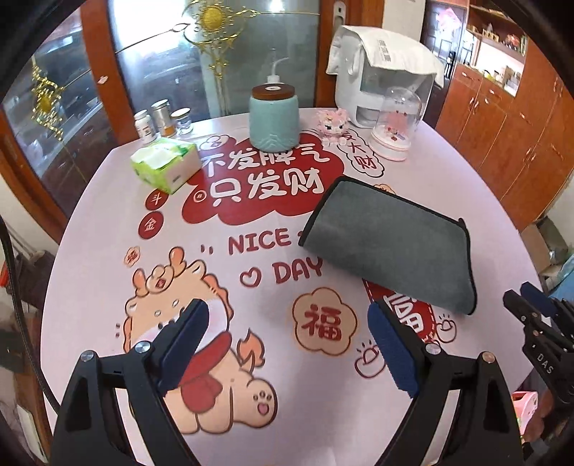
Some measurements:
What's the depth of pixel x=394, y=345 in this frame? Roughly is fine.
Around 3 inches.
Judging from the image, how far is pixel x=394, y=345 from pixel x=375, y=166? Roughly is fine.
Around 17 inches.
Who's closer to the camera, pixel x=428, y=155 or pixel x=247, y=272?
Pixel x=247, y=272.
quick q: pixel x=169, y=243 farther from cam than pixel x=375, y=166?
Nope.
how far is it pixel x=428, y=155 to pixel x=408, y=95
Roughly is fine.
Around 8 inches.
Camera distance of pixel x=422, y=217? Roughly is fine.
Around 14 inches.
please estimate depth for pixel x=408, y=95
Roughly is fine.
Around 13 inches.
